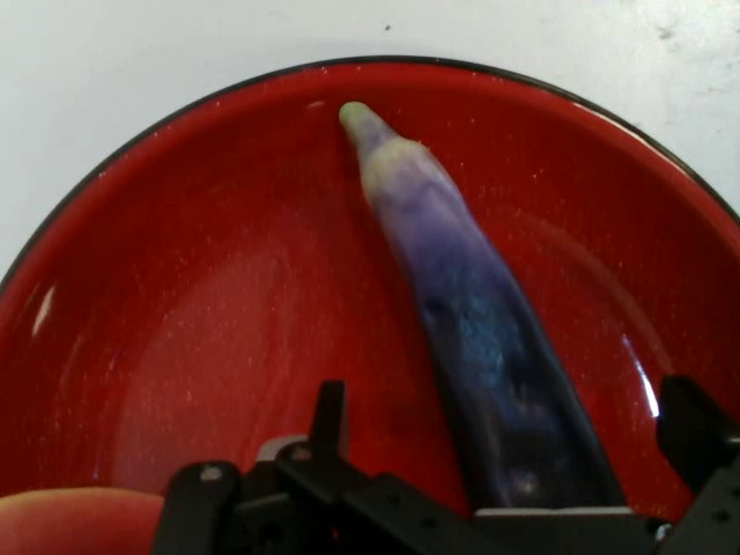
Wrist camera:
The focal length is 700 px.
Query: How far back from the lens is the dark purple eggplant @ column 463, row 290?
Result: Looks like 19.8 cm.
Query: Looking at this photo, what's the depth of the point at column 322, row 376?
Result: I'd estimate 22.9 cm.
Query: Report the depth value at the red plate @ column 198, row 266.
Result: 23.7 cm from the camera.
Query: From the camera, how far is the point at column 282, row 59?
Result: It's 25.6 cm away.
Query: How far are the dark purple eggplant @ column 463, row 290 and the red plate @ column 198, row 266 from each other?
Result: approx 9.3 cm
